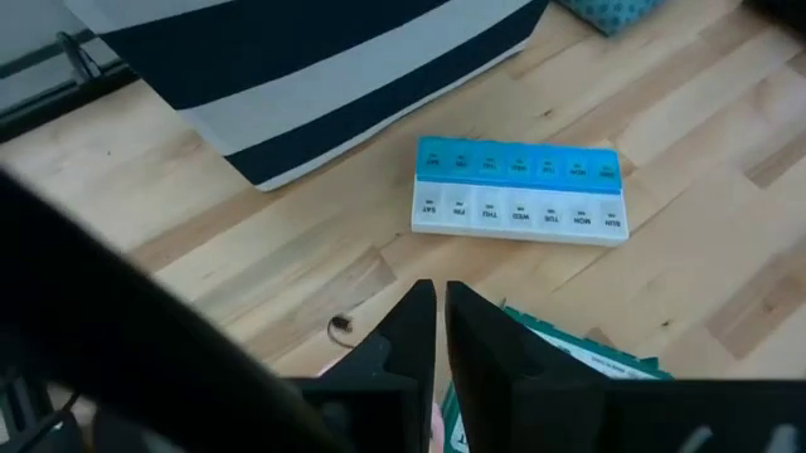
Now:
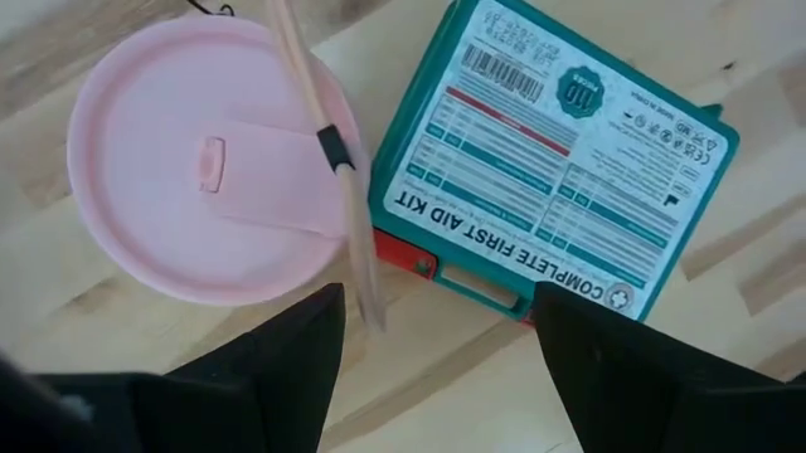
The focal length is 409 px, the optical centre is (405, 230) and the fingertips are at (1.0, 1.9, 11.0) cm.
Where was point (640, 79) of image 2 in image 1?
[595, 350]
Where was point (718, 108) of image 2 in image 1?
[655, 359]
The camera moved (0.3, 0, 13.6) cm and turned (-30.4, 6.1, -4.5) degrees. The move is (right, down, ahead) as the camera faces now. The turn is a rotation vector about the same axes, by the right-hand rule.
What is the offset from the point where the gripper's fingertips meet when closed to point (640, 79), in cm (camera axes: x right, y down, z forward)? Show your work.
In image 1: (595, 350)
Lens distortion: small
With the camera's turn undone = (595, 350) rotated by (30.4, -6.1, 4.5) degrees = (540, 140)
Disparity in x = 540 - 640 = -100 px
Pixels from centre = 540 - 405 = 135 px
Depth = (focal length × move right - pixels from centre × move ahead) / disparity = (409 × 0.3 - 135 × 13.6) / (-100) = (122.7 - 1836) / (-100) = -1713.3 / (-100) = 17.1 cm
Right of the camera = (x - centre x) × depth / focal length = (640 - 405) × 17.1 / 409 = 9.8 cm
Down from the camera = (y - centre y) × depth / focal length = (79 - 230) × 17.1 / 409 = -6.3 cm
Offset = (right, down, depth) - fingertips = (9.8, -6.3, 17.1) - (1.0, 1.9, 11.0) = (8.8, -8.2, 6.1) cm
Would the fingertips close on that exact spot? no
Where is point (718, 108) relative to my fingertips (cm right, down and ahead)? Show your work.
In image 1: (655, 359)
Lens distortion: small
With the camera's turn undone = (655, 359) rotated by (30.4, -6.1, 4.5) degrees = (590, 152)
Disparity in x = 590 - 718 = -128 px
Pixels from centre = 590 - 405 = 185 px
Depth = (focal length × move right - pixels from centre × move ahead) / disparity = (409 × 0.3 - 185 × 13.6) / (-128) = (122.7 - 2516) / (-128) = -2393.3 / (-128) = 18.7 cm
Right of the camera ≈ 14.5 cm
Down from the camera ≈ -5.7 cm
Offset = (right, down, depth) - fingertips = (14.5, -5.7, 18.7) - (1.0, 1.9, 11.0) = (13.5, -7.6, 7.7) cm
Would the fingertips close on that exact spot? no
